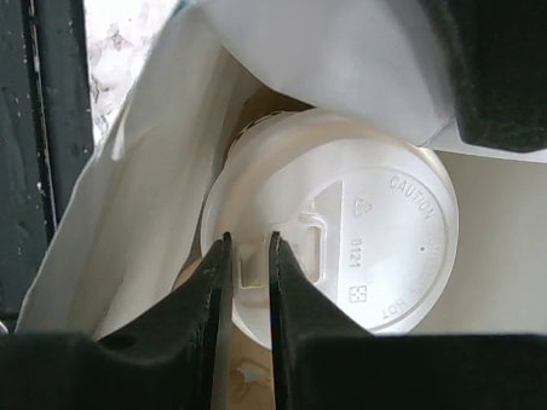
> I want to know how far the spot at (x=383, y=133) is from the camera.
0.147 meters
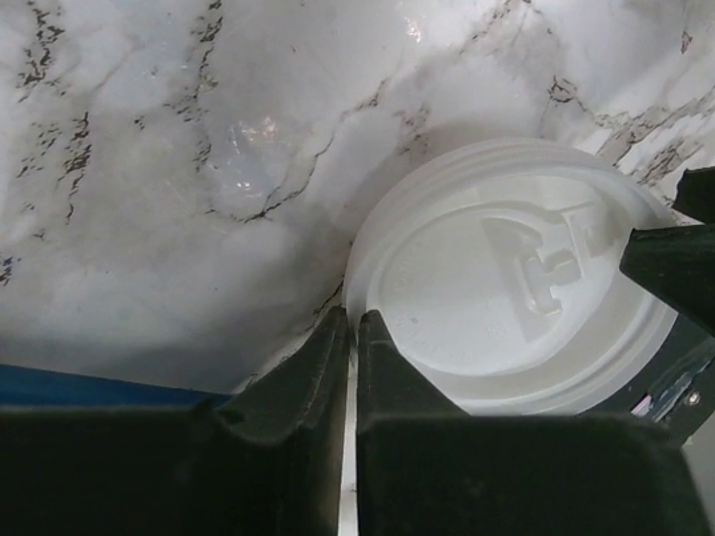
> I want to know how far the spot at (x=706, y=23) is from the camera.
0.199 meters
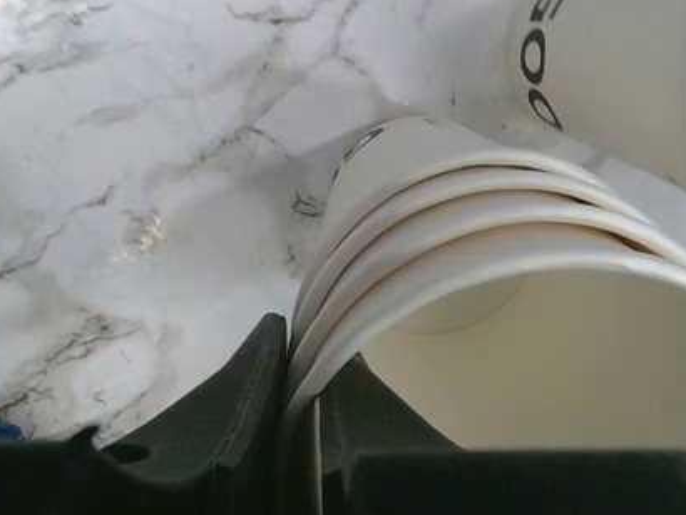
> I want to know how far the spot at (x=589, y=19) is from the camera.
0.200 meters
